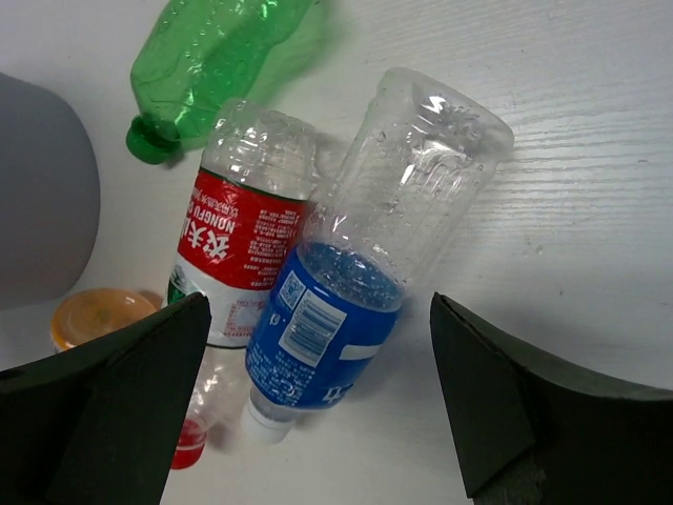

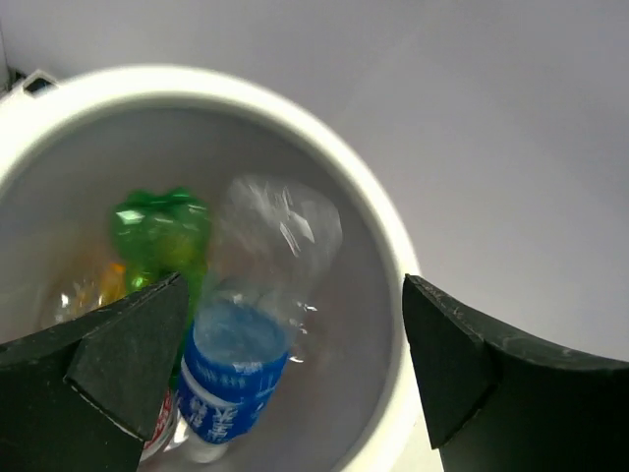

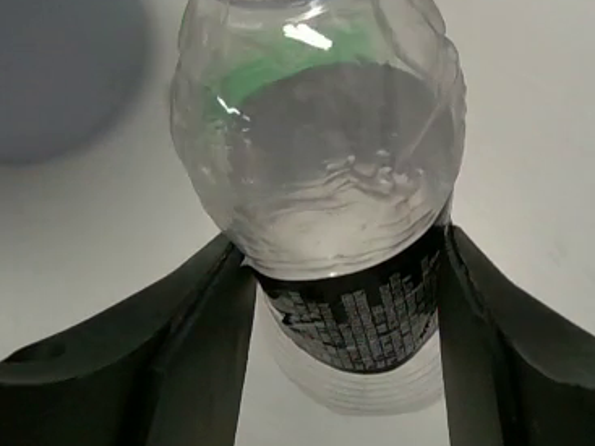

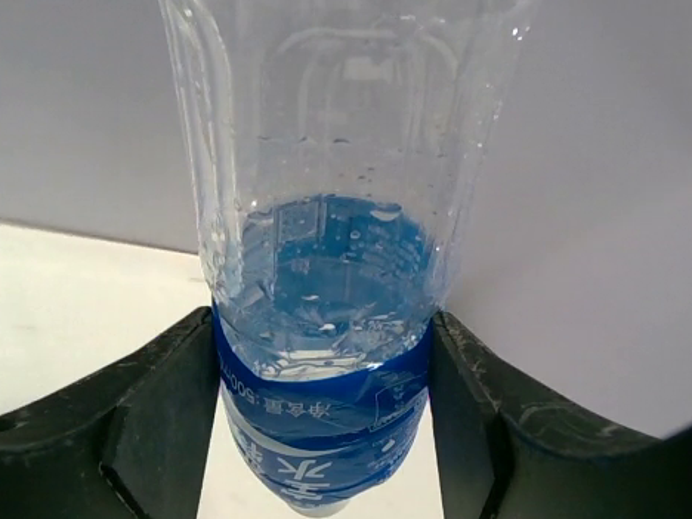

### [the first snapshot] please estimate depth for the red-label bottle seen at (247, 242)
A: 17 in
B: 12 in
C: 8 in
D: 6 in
C

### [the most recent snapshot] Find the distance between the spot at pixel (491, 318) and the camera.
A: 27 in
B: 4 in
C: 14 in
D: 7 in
A

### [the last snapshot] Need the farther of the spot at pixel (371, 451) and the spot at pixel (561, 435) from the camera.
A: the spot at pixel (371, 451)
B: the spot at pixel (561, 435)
A

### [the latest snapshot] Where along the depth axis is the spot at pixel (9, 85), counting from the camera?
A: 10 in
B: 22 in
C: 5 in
A

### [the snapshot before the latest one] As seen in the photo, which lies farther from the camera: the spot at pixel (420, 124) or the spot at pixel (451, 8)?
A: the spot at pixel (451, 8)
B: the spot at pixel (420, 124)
A

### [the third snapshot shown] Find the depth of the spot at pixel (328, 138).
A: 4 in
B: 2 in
A

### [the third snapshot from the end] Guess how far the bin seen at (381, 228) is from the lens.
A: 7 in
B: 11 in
B

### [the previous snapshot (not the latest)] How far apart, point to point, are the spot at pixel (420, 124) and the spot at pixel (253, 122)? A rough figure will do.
1 in

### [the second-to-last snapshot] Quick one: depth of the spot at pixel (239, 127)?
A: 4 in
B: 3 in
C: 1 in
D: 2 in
A

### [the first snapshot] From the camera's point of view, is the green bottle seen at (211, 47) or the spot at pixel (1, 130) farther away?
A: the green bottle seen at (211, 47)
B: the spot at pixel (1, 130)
B

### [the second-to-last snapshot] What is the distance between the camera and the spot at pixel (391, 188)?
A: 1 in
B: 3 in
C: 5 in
C

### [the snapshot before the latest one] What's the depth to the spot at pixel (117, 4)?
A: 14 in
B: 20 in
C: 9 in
B

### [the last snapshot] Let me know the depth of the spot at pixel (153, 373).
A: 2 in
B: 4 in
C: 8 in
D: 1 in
B

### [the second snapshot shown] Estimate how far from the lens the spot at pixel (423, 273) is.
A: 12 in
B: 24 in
B

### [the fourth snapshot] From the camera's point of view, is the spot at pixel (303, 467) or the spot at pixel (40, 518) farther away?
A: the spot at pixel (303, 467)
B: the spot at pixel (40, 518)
A

